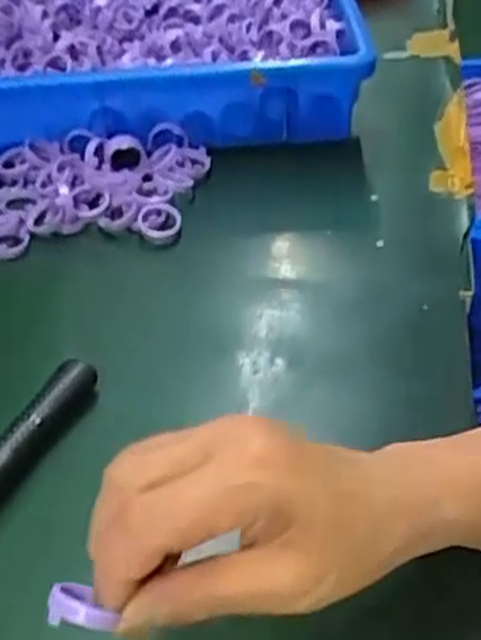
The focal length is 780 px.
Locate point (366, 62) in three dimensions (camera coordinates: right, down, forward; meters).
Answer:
(0.080, -0.157, 0.542)

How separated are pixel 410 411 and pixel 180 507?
0.208 m

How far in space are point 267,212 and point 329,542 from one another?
31.7 centimetres

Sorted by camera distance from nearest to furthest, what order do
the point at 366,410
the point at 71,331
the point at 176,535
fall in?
the point at 176,535, the point at 366,410, the point at 71,331

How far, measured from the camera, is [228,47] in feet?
2.071

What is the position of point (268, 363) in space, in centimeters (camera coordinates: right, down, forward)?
(1.6, 2.6, 43.4)

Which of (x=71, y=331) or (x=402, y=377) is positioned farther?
(x=71, y=331)

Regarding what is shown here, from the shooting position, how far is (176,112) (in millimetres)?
556

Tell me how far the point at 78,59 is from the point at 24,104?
84mm

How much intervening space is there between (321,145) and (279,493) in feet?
1.280

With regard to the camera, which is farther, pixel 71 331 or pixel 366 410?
pixel 71 331

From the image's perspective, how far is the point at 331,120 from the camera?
0.576m

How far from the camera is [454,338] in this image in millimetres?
441

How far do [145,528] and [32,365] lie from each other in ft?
1.079

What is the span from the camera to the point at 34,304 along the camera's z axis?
0.513 m

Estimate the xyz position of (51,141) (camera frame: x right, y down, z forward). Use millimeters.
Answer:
(-127, -115, 568)

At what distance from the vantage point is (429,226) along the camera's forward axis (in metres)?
0.525

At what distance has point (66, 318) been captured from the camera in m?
0.515

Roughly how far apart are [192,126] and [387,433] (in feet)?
0.868

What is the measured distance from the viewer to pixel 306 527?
244 mm

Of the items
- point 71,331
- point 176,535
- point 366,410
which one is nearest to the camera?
point 176,535

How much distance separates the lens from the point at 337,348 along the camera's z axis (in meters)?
0.436
